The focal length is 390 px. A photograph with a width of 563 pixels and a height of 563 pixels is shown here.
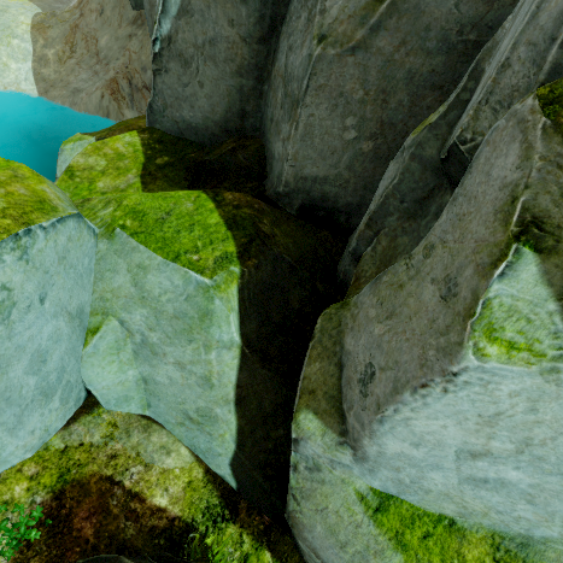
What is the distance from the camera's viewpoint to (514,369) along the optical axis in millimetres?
2166

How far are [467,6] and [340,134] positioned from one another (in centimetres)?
184

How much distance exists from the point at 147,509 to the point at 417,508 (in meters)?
2.41

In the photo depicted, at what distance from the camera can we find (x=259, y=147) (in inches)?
261

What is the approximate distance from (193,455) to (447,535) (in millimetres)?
2631

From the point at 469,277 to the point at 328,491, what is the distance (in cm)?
210

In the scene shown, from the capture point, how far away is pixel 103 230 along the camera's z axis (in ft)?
13.1

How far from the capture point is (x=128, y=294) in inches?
157

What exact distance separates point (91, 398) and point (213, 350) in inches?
64.7

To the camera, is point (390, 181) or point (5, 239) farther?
point (390, 181)

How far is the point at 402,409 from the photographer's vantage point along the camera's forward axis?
101 inches

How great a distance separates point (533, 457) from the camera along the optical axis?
245cm

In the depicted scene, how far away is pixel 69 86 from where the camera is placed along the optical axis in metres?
23.3

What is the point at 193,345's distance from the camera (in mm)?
4016

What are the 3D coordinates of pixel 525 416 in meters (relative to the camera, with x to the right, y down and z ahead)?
(1.36, 0.75, 2.34)

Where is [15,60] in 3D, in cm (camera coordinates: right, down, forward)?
(-1733, -1436, 2310)

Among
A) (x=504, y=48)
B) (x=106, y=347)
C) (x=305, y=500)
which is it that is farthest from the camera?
(x=106, y=347)

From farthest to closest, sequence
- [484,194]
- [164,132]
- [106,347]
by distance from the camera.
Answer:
1. [164,132]
2. [106,347]
3. [484,194]

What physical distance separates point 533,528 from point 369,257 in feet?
8.64

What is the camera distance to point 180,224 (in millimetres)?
4185

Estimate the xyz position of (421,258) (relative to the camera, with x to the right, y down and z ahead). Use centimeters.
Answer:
(96, -17, 277)

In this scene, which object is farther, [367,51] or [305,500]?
[367,51]
